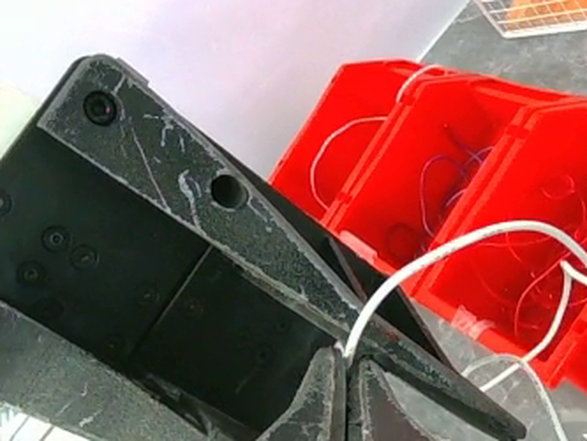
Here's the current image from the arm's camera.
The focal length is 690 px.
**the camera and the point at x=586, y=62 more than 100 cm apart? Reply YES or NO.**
NO

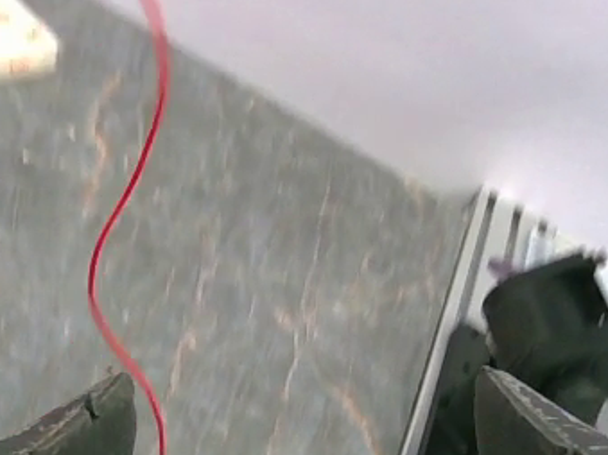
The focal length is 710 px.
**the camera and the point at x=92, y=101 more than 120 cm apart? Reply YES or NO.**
NO

